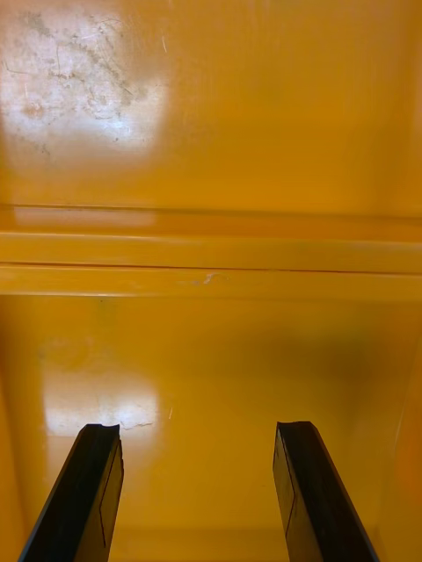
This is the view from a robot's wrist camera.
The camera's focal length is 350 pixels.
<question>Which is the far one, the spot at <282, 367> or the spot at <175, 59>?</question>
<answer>Between the spot at <282, 367> and the spot at <175, 59>, the object deeper in the scene is the spot at <282, 367>.</answer>
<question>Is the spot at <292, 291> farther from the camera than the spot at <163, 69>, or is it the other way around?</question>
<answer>Given the spot at <292, 291> and the spot at <163, 69>, the farther one from the lens is the spot at <163, 69>.</answer>
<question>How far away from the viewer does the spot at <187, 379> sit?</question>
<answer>From the viewpoint of this photo, the spot at <187, 379> is 25.1 cm away.</answer>
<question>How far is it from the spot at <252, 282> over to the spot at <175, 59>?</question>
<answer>Measured in 3D, the distance from the spot at <252, 282> to the spot at <175, 59> is 13.5 cm.</answer>
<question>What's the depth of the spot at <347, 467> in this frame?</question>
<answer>From where the picture was taken, the spot at <347, 467> is about 27.6 cm away.</answer>
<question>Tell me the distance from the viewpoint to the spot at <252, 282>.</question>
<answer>The z-distance from the camera to the spot at <252, 282> is 16.4 cm.</answer>
